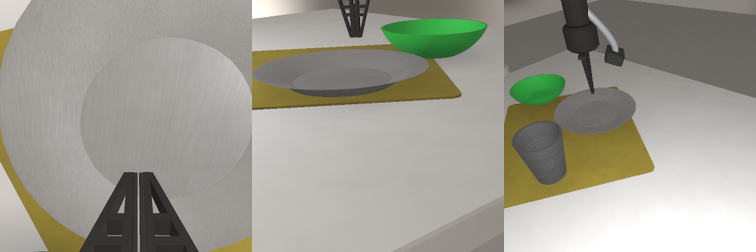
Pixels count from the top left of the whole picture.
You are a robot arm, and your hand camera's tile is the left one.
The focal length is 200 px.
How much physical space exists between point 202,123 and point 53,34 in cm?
10.1

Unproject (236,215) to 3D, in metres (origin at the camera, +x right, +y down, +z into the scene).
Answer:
(0.081, 0.065, 0.144)

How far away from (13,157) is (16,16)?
84 mm

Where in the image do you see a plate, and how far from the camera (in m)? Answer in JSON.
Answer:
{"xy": [159, 109], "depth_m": 0.128}

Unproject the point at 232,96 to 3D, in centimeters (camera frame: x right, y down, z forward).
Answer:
(6.6, -1.8, 12.2)

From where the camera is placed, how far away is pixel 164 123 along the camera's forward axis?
131 millimetres

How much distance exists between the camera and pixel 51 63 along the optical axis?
0.113m

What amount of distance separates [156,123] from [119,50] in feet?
0.165

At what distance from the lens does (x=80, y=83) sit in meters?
0.123

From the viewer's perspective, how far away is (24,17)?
3.92 inches

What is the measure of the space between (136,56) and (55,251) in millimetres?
185

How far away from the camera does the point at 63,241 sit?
183 millimetres

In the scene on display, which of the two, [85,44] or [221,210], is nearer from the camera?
[85,44]

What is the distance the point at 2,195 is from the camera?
17.0cm

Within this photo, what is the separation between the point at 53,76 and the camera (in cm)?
11.7

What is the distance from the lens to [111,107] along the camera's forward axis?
5.10 inches
